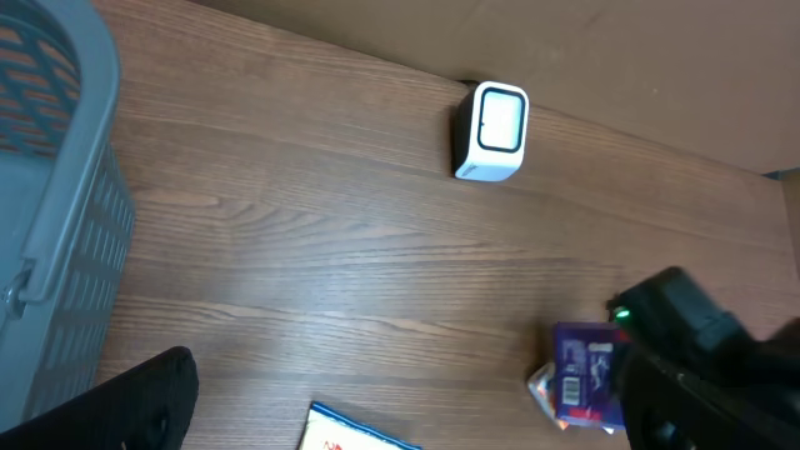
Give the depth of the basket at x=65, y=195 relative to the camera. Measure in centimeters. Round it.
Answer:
around 20 centimeters
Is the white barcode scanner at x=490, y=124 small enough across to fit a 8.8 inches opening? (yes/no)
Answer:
yes
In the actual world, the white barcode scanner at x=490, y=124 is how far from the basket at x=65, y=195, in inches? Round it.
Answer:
around 19 inches
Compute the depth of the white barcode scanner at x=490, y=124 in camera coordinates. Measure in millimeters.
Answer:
around 555 millimeters
